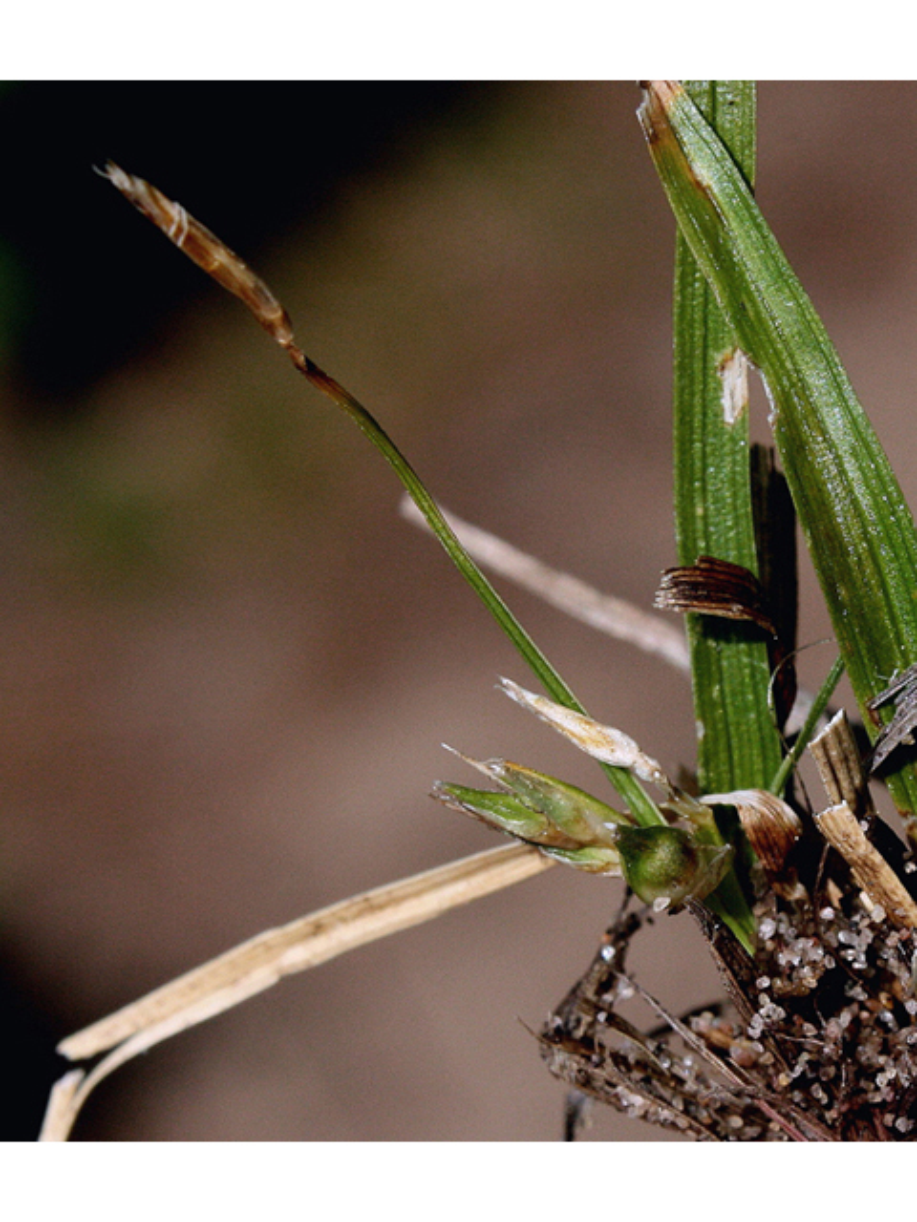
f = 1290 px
In this image, the depth of the curved dry stalk at (277, 963) is roughly 5.4 cm.
In this image, the depth of the green flowering stem is roughly 4.5 cm.
In this image, the depth of the dried brown spikelet is roughly 4.3 cm.
In this image, the depth of the green leaf blade at (721, 493) is roughly 4.8 cm.
In this image, the depth of the green seed capsule at (669, 863) is roughly 4.2 cm.
A gripper closing on the curved dry stalk at (277, 963) needs an opening of about 0.2 cm.
